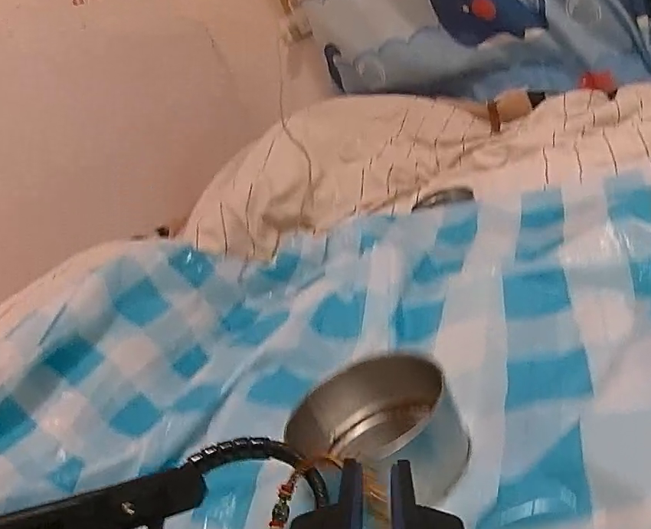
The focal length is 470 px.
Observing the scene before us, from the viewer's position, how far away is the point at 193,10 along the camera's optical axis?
124.2 cm

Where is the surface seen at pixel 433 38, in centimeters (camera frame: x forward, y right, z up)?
(99.1, 22.9, 53.7)

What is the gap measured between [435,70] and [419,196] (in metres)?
0.43

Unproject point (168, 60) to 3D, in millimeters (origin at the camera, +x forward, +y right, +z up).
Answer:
(1157, -433, 572)

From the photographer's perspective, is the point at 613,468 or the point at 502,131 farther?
the point at 502,131

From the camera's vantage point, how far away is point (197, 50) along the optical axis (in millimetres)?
1244

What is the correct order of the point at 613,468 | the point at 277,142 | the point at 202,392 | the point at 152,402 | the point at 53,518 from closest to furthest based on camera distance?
1. the point at 53,518
2. the point at 613,468
3. the point at 202,392
4. the point at 152,402
5. the point at 277,142

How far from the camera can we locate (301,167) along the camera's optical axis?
36.64 inches

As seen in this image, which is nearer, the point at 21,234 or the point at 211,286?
the point at 211,286

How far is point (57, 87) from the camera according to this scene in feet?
2.90

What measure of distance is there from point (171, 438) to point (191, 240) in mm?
516

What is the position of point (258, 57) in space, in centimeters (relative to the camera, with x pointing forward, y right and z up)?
(126.4, -20.2, 60.5)

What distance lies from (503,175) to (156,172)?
2.545 ft

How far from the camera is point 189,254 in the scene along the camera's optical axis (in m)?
0.62

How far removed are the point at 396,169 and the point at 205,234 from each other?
1.251ft

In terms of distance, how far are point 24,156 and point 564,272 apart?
0.96 m

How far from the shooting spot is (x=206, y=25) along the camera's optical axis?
1.28m

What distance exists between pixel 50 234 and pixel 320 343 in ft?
2.31

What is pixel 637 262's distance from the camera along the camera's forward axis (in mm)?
330

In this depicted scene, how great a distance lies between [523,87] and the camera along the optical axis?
0.95m

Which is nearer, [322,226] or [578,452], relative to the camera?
[578,452]

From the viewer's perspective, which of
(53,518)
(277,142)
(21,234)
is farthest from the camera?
(277,142)

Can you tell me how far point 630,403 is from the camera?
7.20 inches
